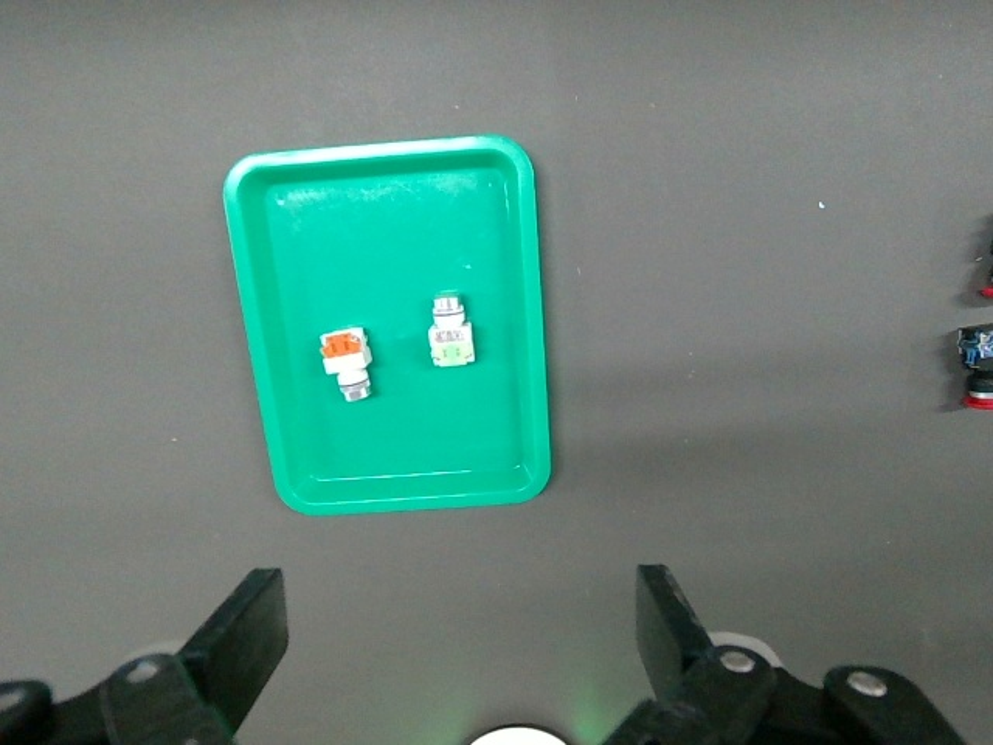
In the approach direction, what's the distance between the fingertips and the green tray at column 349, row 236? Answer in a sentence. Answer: Along where the gripper points, the separation between its tips and the green tray at column 349, row 236 is 390 millimetres.
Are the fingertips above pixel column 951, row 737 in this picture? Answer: Yes.
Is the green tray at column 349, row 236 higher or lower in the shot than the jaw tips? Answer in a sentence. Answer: In the shot, the green tray at column 349, row 236 appears higher than the jaw tips.
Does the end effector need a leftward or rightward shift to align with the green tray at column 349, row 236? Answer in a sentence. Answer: With respect to the fingers, the green tray at column 349, row 236 is located on the left.
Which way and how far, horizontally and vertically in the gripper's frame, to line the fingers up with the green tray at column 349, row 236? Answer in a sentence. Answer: The alignment correction needed for the green tray at column 349, row 236 in the end effector's frame is 126 millimetres left and 157 millimetres up.
